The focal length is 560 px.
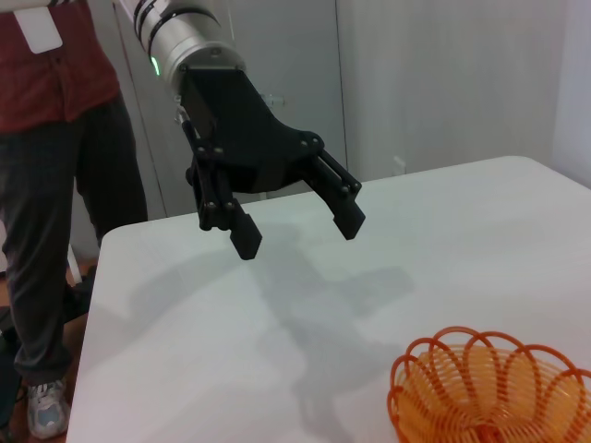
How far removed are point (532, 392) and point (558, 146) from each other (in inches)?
20.19

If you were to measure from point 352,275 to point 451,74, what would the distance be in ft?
3.057

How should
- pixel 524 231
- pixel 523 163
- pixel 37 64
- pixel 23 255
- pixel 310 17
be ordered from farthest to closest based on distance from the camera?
1. pixel 310 17
2. pixel 23 255
3. pixel 37 64
4. pixel 523 163
5. pixel 524 231

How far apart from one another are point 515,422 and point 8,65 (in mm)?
1072

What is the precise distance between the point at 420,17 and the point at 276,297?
1.126 metres

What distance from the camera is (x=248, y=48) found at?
80.32 inches

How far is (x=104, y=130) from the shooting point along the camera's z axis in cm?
132.3

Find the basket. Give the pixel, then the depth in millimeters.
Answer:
(489, 388), 367 millimeters

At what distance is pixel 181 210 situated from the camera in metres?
2.223

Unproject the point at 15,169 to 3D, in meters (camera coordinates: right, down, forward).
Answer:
(-0.601, -0.114, 1.186)

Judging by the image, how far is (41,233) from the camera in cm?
130.0

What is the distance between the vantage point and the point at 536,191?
2.335ft

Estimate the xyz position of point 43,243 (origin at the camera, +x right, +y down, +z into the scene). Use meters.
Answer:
(-0.597, 0.045, 1.308)

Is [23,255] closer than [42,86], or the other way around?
[42,86]

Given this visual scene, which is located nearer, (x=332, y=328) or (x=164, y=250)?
(x=332, y=328)

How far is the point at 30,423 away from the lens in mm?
1427

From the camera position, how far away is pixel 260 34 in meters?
2.027

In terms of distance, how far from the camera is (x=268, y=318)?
0.513 m
